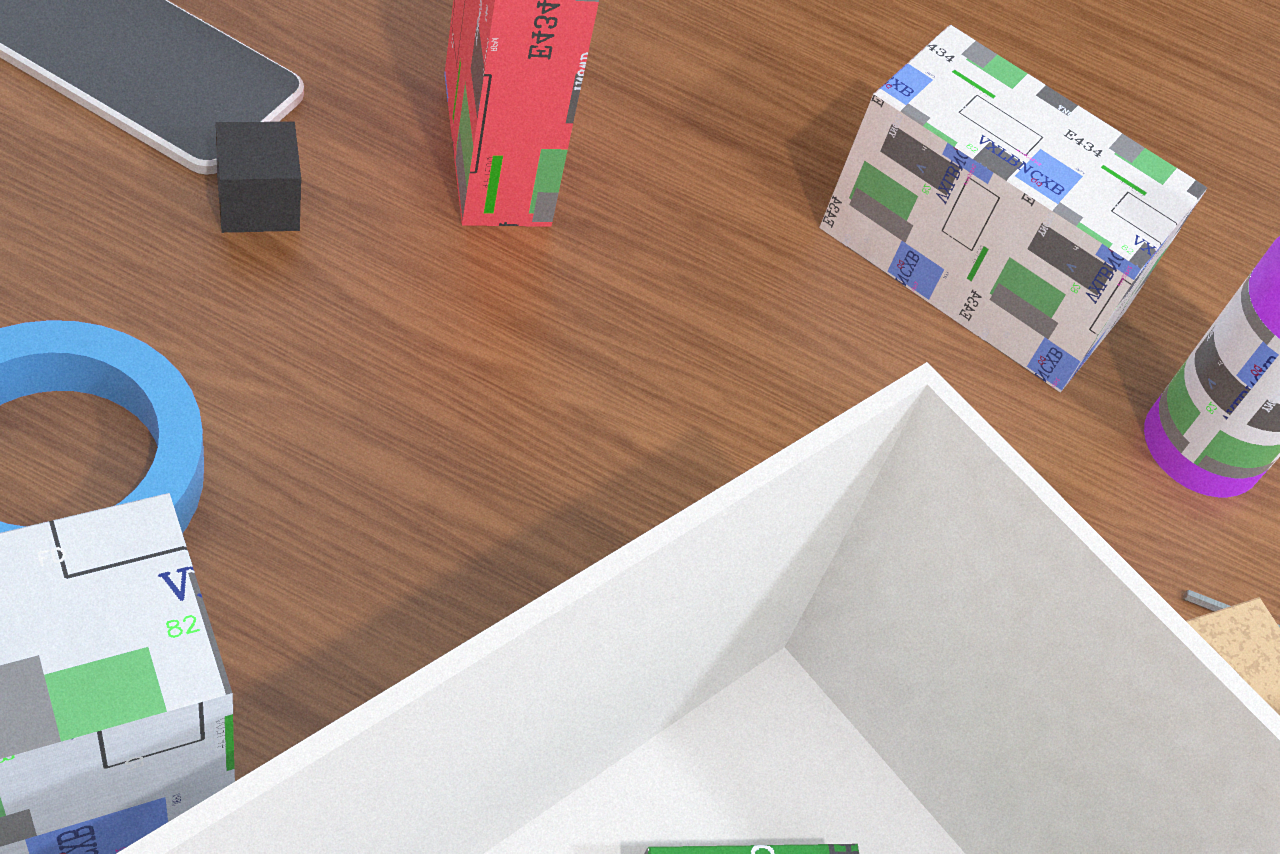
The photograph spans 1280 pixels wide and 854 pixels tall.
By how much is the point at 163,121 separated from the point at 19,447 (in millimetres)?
170

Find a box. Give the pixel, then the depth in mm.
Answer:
(1006,204), 685 mm

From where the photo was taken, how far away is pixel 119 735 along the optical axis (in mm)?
407

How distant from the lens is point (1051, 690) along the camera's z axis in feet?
1.68

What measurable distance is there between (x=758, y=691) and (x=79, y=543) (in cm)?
27.3

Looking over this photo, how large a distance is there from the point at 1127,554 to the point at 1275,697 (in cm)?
11.1

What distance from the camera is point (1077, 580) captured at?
0.48 meters

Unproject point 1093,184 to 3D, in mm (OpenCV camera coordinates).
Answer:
(187, -100, 685)

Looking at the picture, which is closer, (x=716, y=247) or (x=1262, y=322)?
(x=1262, y=322)

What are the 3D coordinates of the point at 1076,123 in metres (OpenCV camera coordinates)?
(0.185, -0.129, 0.705)

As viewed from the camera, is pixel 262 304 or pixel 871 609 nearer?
pixel 871 609

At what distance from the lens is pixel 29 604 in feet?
1.36

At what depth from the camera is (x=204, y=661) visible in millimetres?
415

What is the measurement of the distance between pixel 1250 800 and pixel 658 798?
20.4 cm

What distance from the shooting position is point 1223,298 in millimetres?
784

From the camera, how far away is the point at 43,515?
605mm

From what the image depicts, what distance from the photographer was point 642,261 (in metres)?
0.73

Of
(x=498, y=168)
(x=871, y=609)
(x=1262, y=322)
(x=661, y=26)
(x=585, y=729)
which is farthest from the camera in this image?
(x=661, y=26)
